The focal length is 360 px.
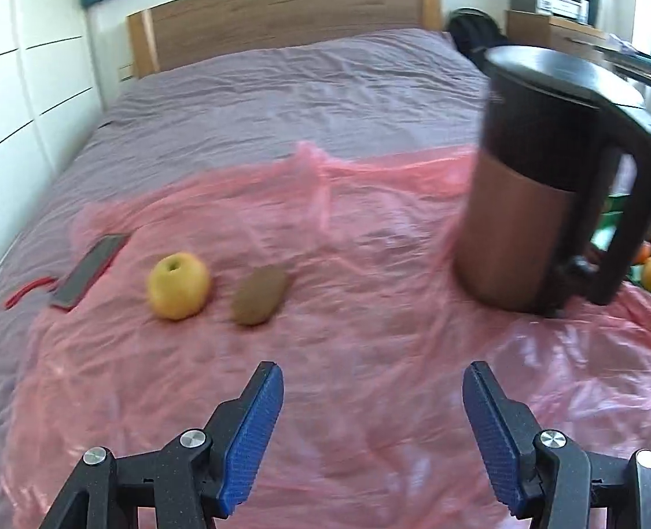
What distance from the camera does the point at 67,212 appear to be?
598mm

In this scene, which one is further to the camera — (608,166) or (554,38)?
(554,38)

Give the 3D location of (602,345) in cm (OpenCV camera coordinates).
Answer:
(24.4, 7.1, 24.0)

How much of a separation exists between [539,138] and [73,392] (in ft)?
1.538

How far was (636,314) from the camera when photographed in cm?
24.1

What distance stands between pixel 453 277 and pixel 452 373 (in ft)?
0.403

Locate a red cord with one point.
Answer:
[30, 286]

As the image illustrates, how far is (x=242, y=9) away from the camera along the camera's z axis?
1.341 m

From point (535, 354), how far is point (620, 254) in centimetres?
11.5

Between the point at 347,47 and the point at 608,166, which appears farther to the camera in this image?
the point at 347,47

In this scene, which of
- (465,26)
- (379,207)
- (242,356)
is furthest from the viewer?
(465,26)

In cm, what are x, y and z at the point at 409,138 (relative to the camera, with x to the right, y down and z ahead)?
(15.4, -24.0, 63.0)

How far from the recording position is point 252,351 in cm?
31.1

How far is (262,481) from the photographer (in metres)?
0.212

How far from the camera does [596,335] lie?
24.7cm

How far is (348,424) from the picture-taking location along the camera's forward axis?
0.787 ft

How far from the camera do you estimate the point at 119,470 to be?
6.6cm

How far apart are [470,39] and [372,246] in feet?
5.499
